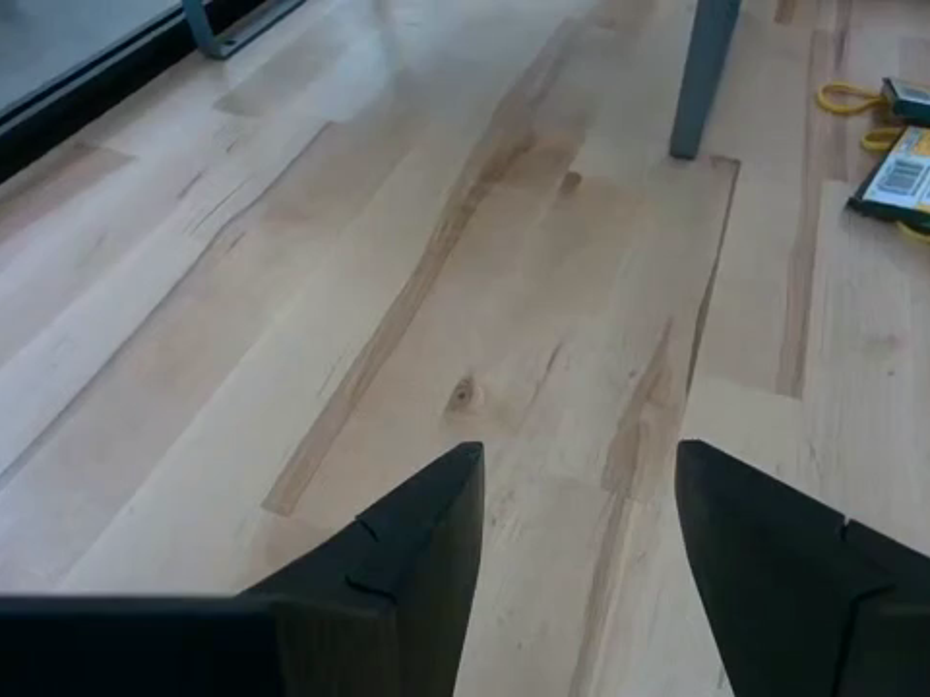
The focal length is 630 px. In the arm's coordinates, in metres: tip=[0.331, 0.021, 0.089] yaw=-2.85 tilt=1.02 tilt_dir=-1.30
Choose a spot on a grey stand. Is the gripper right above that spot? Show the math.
Grey stand: at (710, 60)
Spot straight below the gripper: (554, 630)
Gap right in the picture ≈ 0.079 m
Gap up in the picture ≈ 0.242 m
Picture right, in the arm's axes = (cos(yaw), sin(yaw)) = (cos(-2.85), sin(-2.85)) = (-0.958, -0.287)
Picture up, in the arm's axes = (-sin(yaw), cos(yaw)) = (0.287, -0.958)
Move = gap right × picture right + gap up × picture up = 0.079 × (-0.958, -0.287) + 0.242 × (0.287, -0.958) = (-0.006, -0.255) m
Goal = tip + move = (0.331, 0.021) + (-0.006, -0.255) = (0.325, -0.234) m
Length of the move = √((-0.006)² + (-0.255)²) = 0.255 m
Lined up (within 0.02 m)? 0.255 ≥ 0.02, so no
